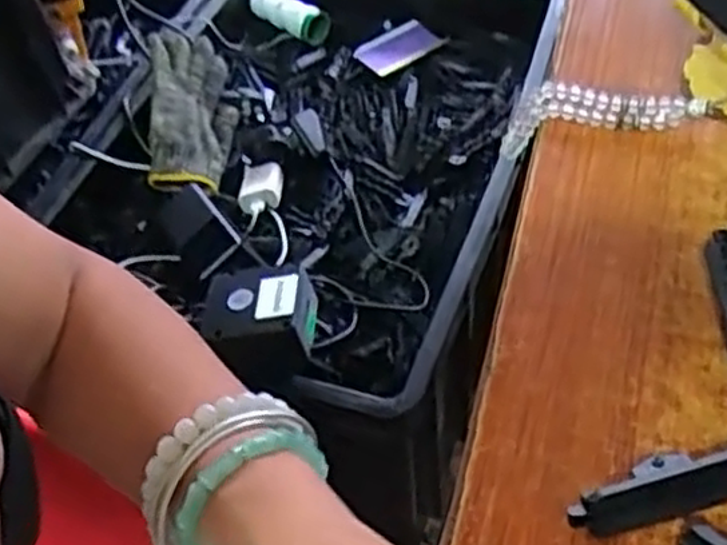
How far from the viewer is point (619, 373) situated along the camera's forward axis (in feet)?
1.090

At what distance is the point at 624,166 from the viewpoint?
1.326 ft

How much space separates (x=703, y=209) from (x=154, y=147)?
0.626 meters

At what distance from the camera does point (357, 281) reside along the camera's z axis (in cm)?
82.6

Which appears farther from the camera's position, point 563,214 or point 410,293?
point 410,293

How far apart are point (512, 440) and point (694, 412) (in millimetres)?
67

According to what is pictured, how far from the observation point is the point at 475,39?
3.370ft

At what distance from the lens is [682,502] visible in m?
0.288

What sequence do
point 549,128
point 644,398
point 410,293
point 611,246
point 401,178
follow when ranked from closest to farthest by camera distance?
point 644,398 → point 611,246 → point 549,128 → point 410,293 → point 401,178

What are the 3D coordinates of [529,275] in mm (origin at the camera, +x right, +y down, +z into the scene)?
(69, 1, 366)

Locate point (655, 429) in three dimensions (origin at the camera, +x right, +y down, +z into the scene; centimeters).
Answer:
(10.5, 5.6, 31.7)

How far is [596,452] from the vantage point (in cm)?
31.2

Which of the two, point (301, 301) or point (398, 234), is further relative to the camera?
point (398, 234)

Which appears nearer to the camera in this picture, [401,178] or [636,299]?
[636,299]

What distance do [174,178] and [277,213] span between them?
109mm

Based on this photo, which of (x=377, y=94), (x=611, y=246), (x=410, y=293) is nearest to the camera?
(x=611, y=246)

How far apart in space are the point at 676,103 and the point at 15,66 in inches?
26.73

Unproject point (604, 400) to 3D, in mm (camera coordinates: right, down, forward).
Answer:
(90, 47, 327)

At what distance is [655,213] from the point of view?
1.263ft

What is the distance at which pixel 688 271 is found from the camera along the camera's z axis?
1.175 ft

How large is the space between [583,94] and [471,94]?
56.0 centimetres

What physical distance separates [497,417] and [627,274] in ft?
0.284

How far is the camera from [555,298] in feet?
1.175
